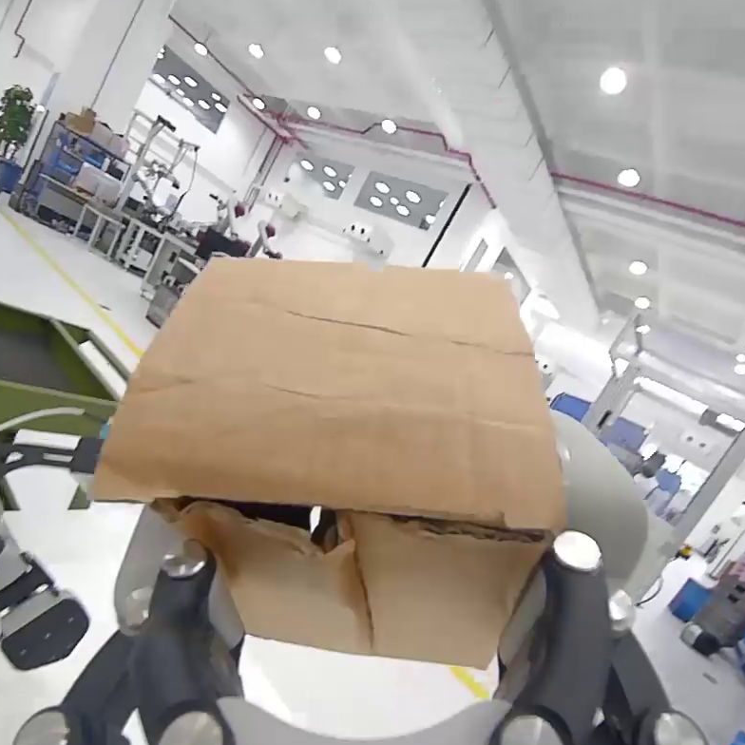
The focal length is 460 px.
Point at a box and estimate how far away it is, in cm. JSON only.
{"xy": [387, 400], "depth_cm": 8.7}
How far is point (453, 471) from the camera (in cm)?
7.7
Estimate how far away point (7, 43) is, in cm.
445.6
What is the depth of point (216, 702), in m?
0.063
